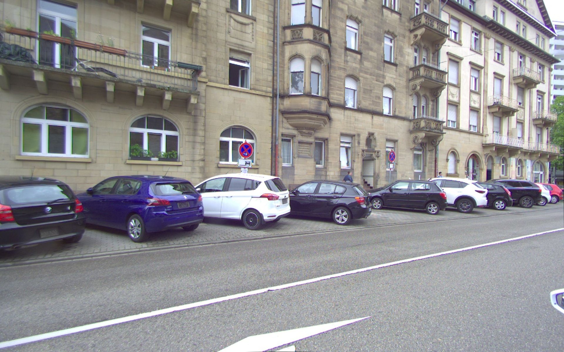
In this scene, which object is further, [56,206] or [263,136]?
[263,136]

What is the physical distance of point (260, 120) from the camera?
49.7 feet

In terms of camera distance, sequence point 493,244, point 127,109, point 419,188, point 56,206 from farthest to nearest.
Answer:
point 419,188, point 127,109, point 493,244, point 56,206

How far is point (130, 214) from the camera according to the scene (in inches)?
266

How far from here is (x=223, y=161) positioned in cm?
1440

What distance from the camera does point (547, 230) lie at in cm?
890

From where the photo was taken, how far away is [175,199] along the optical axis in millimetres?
6884

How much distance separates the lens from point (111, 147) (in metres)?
11.3

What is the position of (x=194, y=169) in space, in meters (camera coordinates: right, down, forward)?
(-4.03, -0.38, 13.06)

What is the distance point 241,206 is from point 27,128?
8.75 metres

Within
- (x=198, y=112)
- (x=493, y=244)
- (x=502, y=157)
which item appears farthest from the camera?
(x=502, y=157)

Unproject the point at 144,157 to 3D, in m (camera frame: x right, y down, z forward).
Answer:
(-5.79, -0.81, 11.96)

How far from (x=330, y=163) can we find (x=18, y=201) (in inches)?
575

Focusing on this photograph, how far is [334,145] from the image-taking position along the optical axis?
17814mm

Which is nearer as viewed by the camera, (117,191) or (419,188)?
(117,191)

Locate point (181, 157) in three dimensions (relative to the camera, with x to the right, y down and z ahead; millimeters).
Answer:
(-4530, -894, 12750)

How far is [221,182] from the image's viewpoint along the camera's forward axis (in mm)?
8836

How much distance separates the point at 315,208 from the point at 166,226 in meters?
5.10

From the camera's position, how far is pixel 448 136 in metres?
24.4

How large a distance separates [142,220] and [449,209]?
14.0m

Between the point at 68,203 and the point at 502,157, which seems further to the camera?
the point at 502,157

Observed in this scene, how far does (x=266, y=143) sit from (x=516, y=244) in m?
11.2

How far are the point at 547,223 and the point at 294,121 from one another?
1146cm
